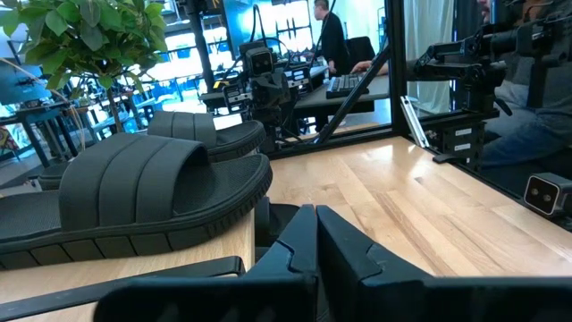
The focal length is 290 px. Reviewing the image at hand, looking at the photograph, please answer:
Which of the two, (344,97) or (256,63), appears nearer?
(256,63)

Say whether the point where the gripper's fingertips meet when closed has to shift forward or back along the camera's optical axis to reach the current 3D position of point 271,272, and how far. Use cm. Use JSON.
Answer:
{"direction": "back", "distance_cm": 5.0}

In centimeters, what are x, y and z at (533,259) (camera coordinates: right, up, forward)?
(27.8, -10.8, 32.5)

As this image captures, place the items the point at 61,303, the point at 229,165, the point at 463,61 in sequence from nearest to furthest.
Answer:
1. the point at 61,303
2. the point at 229,165
3. the point at 463,61

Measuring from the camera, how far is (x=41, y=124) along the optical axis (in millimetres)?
3730

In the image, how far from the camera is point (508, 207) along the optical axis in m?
0.420

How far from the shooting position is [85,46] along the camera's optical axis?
404 mm

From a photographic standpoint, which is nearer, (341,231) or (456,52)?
(341,231)

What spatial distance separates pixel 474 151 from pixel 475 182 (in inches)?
15.09

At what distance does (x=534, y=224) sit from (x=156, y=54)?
61.2cm

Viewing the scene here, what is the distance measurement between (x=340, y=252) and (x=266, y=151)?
0.729 m

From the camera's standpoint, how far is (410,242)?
0.387 metres

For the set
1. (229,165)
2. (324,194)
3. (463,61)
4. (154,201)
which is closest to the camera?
(154,201)

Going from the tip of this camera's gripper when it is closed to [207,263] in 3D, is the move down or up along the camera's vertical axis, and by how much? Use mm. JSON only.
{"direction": "down", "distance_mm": 32}

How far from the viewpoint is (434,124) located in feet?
2.582

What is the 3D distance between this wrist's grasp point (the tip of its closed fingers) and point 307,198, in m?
0.445

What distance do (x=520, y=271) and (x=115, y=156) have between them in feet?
1.364

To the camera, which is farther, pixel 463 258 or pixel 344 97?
pixel 344 97

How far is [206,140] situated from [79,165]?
0.149m

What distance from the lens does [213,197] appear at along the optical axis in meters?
0.229

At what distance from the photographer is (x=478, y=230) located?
384 mm

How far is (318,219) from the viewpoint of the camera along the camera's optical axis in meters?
0.091

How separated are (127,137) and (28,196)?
0.130 meters

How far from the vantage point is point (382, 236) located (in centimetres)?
40.9

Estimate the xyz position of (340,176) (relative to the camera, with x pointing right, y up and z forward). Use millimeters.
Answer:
(110, -26, 617)

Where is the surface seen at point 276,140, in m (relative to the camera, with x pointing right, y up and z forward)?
(-0.033, 0.067, 0.826)

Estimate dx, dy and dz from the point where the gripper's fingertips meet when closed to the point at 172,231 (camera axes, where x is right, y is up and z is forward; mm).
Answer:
(-93, -29, 97)
